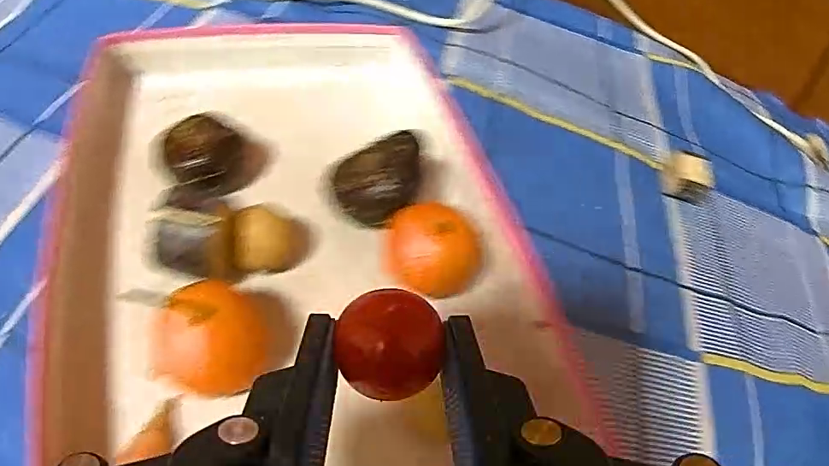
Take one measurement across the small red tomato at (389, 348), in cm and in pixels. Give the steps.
True size ≈ 2.5 cm
Edges: (389, 289), (389, 401)
Apparent size = 401 − 289 = 112 px
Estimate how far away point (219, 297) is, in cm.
16.5
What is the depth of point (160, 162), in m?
0.230
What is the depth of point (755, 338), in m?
0.250
